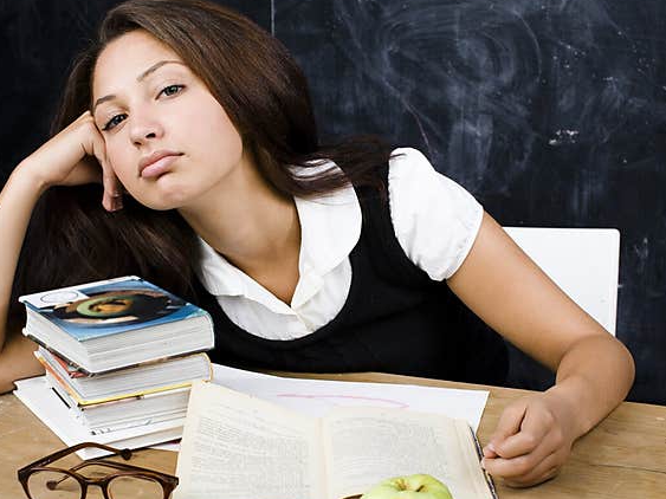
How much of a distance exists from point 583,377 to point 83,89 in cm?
90

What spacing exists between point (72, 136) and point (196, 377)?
19.1 inches

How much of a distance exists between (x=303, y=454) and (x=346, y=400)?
0.22 m

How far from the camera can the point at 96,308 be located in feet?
4.17

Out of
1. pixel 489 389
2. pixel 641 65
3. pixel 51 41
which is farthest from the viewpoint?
pixel 51 41

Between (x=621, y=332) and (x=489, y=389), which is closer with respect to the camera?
(x=489, y=389)

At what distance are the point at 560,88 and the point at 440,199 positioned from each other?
0.89 metres

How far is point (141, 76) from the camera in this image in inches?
55.2

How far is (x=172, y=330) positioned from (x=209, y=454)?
0.20 m

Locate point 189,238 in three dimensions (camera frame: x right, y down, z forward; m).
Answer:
(-0.23, -0.02, 1.60)

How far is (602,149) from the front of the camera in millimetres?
2305

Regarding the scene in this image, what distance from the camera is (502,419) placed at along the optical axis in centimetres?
106

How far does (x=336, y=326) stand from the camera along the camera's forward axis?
1573 millimetres

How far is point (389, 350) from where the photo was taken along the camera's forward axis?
1631 millimetres

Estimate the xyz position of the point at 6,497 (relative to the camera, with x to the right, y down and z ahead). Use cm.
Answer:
(-35, 26, 106)

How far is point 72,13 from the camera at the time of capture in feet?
9.21

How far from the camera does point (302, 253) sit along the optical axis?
1565 mm

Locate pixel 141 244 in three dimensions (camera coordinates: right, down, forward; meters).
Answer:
(-0.30, -0.01, 1.57)

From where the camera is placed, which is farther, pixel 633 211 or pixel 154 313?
pixel 633 211

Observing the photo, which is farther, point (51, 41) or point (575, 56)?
point (51, 41)

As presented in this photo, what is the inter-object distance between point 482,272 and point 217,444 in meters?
0.56

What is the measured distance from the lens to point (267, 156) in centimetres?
153

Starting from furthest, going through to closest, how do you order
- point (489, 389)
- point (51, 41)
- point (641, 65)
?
point (51, 41)
point (641, 65)
point (489, 389)
